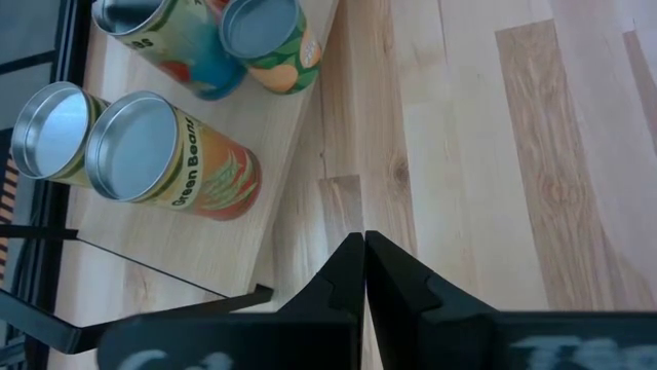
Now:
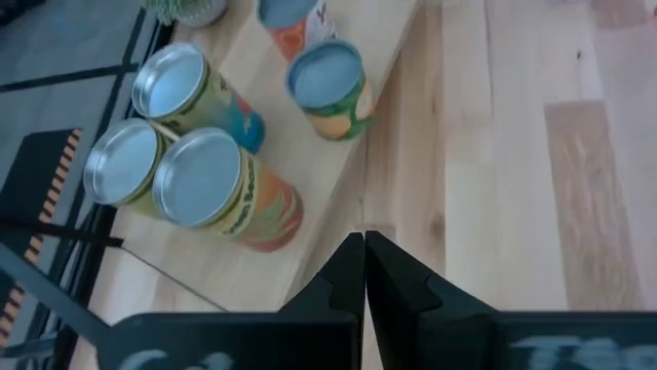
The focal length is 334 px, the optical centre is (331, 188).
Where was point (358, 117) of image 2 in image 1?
[305, 65]
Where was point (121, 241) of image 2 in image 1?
[76, 231]
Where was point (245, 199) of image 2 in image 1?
[190, 165]
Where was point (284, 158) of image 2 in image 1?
[235, 121]
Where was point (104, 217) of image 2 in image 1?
[55, 206]
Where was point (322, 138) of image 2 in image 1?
[270, 92]
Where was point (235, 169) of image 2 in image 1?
[171, 132]
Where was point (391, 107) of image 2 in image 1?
[341, 54]
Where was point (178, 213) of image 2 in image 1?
[117, 188]
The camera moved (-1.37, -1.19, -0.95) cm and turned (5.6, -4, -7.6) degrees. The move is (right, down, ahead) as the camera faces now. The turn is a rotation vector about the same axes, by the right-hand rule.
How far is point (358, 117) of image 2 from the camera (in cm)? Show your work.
Same point in image 1: (305, 65)
Lens distortion: small
Corrected for the turn = (305, 65) rotated by (-5.6, 4, 7.6) degrees = (343, 100)
Shift in y = 100 − 117 = -17 px
Pixels from centre = 100 − 188 = -88 px
Depth = (focal length × move down − pixels from centre × move ahead) ÷ shift = (334 × (-1.19) − (-88) × (-0.95)) ÷ (-17) = (-397.46 − 83.6) ÷ (-17) = -481.06 ÷ (-17) = 28.3 cm
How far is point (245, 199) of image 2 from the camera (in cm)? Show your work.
Same point in image 1: (190, 165)
Lens distortion: small
Corrected for the turn = (190, 165) rotated by (-5.6, 4, 7.6) degrees = (219, 181)
Shift in x = 219 − 245 = -26 px
Pixels from centre = 219 − 331 = -112 px
Depth = (focal length × move right − pixels from centre × move ahead) ÷ shift = (334 × (-1.37) − (-112) × (-0.95)) ÷ (-26) = (-457.58 − 106.4) ÷ (-26) = -563.98 ÷ (-26) = 21.7 cm
